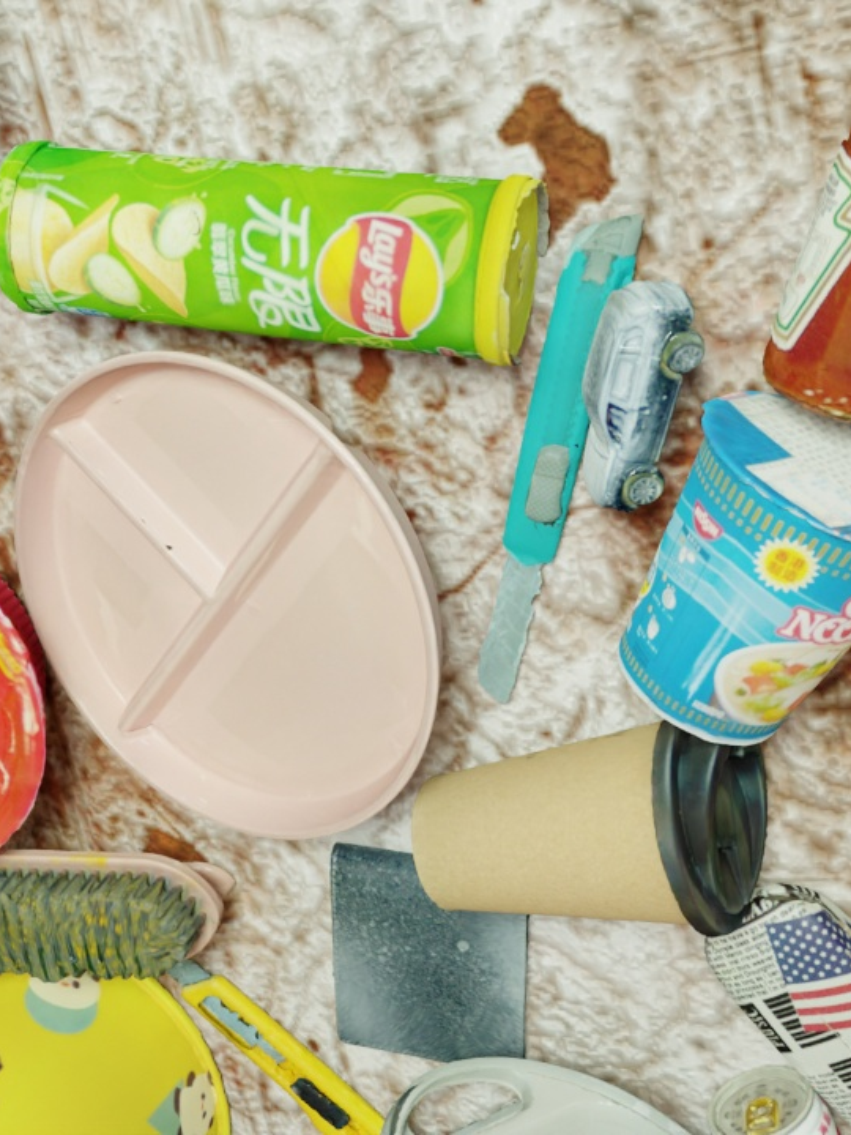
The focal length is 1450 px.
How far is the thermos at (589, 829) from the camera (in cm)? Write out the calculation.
Opposite edges: (413, 802), (767, 836)
Actual span across the view ≈ 15.0 cm
Span in pixels = √((767 − 413)² + (836 − 802)²) = 356 px
Depth = focal length × actual span ÷ span in pixels = 1450 × 15.0 ÷ 356 = 61.1 cm
